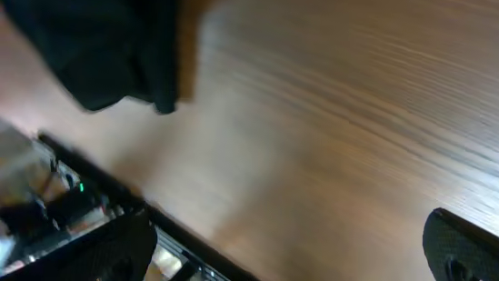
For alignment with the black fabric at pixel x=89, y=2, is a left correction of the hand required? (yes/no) Yes.
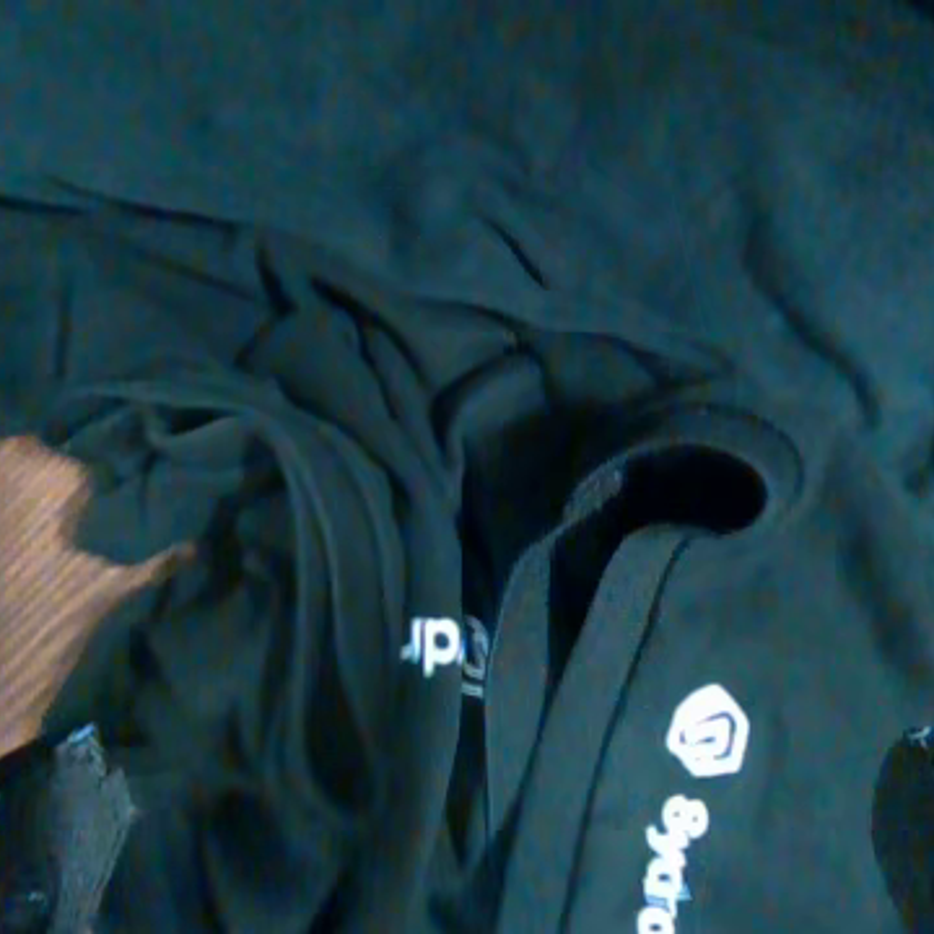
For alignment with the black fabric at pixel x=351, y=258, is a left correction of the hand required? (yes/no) Yes.
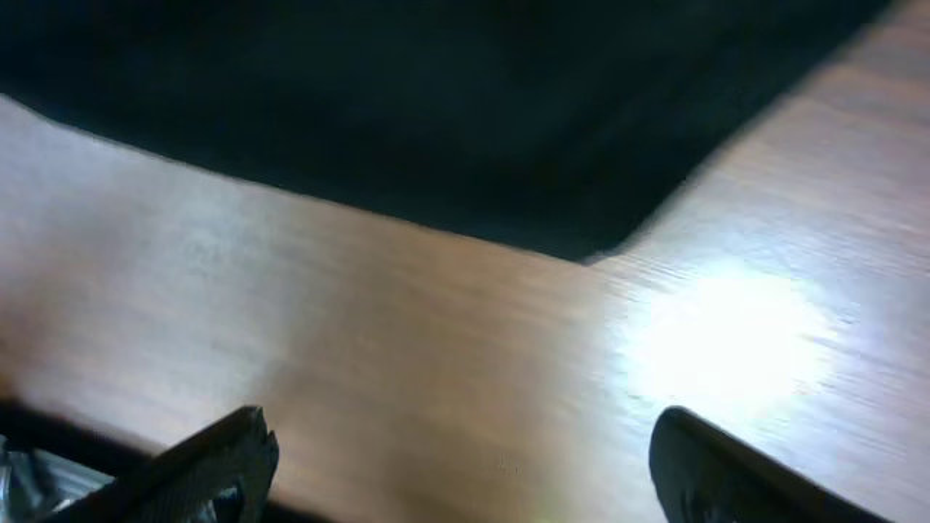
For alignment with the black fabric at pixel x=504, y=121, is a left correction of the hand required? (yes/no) No.
